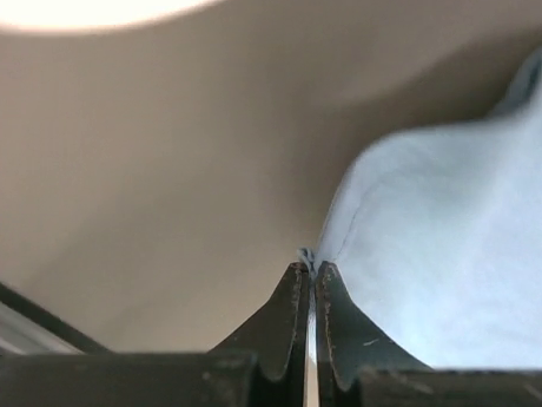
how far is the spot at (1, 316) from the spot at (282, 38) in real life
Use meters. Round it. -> ~0.20 meters
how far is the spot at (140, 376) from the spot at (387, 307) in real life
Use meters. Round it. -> ~0.20 meters
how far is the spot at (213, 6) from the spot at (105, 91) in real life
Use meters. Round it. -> ~0.05 meters
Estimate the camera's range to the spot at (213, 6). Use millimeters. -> It's roughly 156 millimeters from the lens.
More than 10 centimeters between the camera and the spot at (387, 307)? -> yes
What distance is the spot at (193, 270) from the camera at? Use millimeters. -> The camera is 220 millimeters from the spot at (193, 270).
